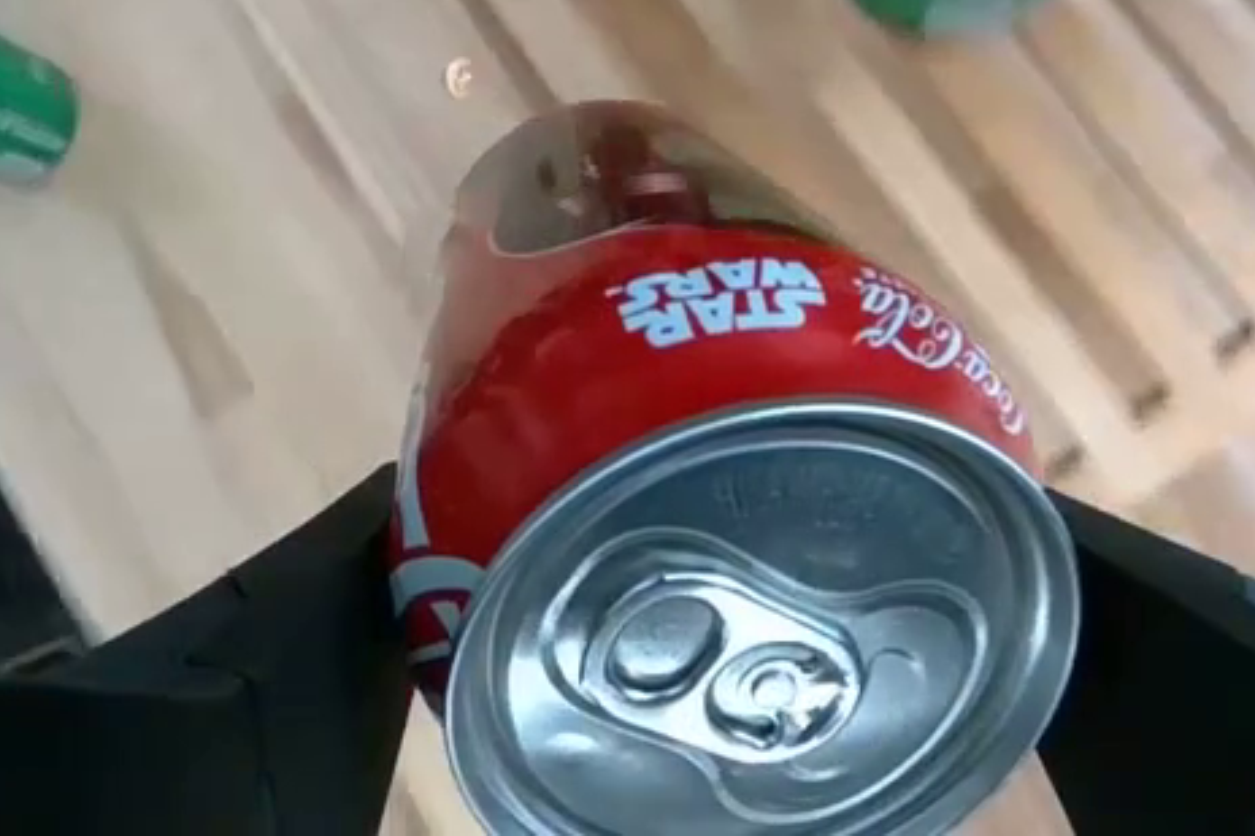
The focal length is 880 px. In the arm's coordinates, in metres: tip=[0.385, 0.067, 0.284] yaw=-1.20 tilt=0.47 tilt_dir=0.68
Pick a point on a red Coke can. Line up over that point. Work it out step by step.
Red Coke can: pixel (739, 577)
Going straight down, the gripper lands at: (723, 497)
Error right in the image ≈ 0.003 m
Error up in the image ≈ -0.003 m
Image right, in the arm's axes = (cos(yaw), sin(yaw)) = (cos(-1.20), sin(-1.20)) = (0.362, -0.932)
Image up, in the arm's axes = (-sin(yaw), cos(yaw)) = (0.932, 0.362)
Move = error right * image right + error up * image up = 0.003 * (0.362, -0.932) + (-0.003) * (0.932, 0.362) = (-0.002, -0.004) m
New position = tip + move = (0.385, 0.067) + (-0.002, -0.004) = (0.383, 0.063) m
Distance to move = sqrt((-0.002)^2 + (-0.004)^2) = 0.004 m
Lined up to begin with (within 0.02 m)? 0.004 < 0.02, so yes
